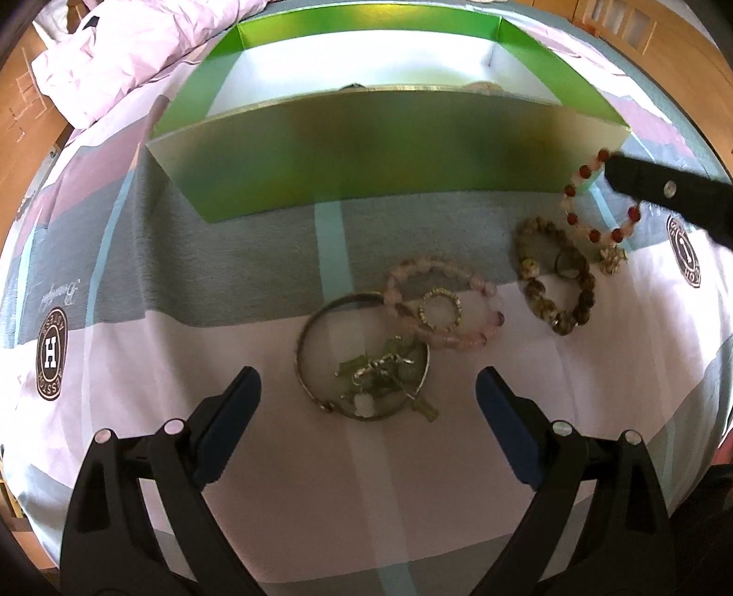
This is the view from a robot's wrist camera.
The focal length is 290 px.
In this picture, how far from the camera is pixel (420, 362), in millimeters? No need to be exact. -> 123mm or so.
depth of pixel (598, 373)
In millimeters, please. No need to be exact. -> It's roughly 119mm from the lens.
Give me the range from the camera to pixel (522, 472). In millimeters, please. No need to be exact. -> Maybe 64mm.
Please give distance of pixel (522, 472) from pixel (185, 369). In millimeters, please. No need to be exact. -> I'd say 150mm.
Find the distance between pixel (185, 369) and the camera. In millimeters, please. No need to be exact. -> It's roughly 121mm from the lens.
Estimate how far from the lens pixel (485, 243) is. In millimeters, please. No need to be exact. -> It's roughly 146mm from the lens.
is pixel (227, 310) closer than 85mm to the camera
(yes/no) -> no
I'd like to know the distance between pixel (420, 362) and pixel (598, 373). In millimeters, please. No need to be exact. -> roughly 109mm
